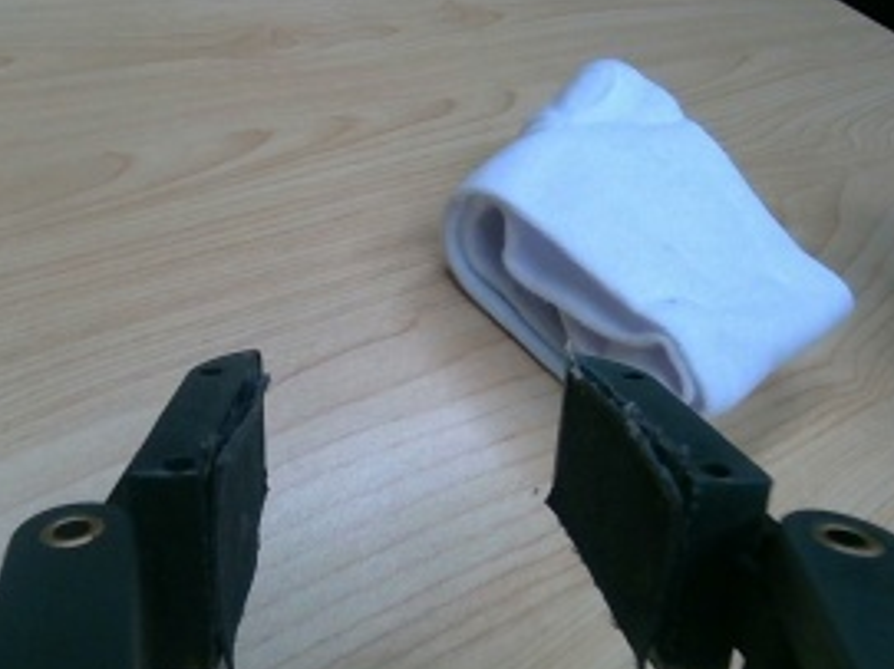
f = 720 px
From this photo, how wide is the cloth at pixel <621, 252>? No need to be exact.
9 centimeters
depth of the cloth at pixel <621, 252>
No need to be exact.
18 centimeters
